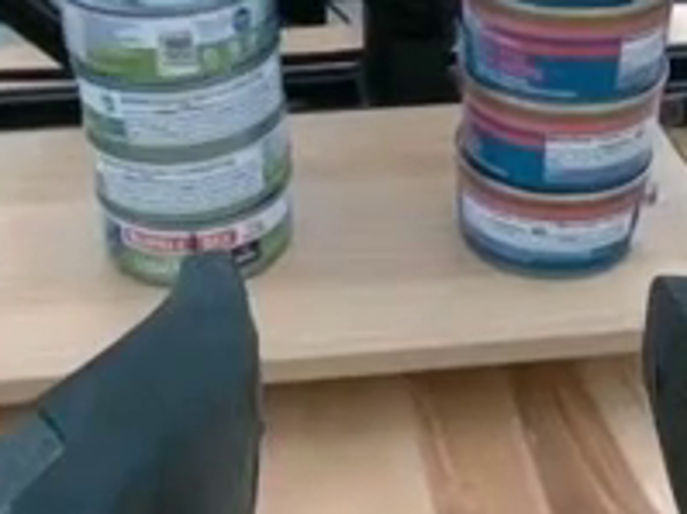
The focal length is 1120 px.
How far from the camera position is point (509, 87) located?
427 mm

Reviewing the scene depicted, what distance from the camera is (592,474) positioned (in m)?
0.45

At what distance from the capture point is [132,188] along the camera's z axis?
451mm

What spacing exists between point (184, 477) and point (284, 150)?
1.324 ft

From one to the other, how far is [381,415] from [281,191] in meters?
0.10

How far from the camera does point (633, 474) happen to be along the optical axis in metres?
0.45

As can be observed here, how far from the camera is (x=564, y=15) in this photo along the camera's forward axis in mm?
403

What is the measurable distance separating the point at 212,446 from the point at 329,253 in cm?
41.7

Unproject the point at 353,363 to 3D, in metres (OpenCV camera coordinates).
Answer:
(0.004, 0.041, 0.449)

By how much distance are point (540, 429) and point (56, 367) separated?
197 mm

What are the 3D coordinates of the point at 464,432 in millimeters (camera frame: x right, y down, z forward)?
(50, 72, 472)

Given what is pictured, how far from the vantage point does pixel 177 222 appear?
0.46 meters

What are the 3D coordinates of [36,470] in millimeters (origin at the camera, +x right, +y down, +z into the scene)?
(-18, 12, 67)

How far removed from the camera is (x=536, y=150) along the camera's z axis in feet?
1.44

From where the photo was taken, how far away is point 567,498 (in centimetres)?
44.1

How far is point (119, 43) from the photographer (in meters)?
0.41
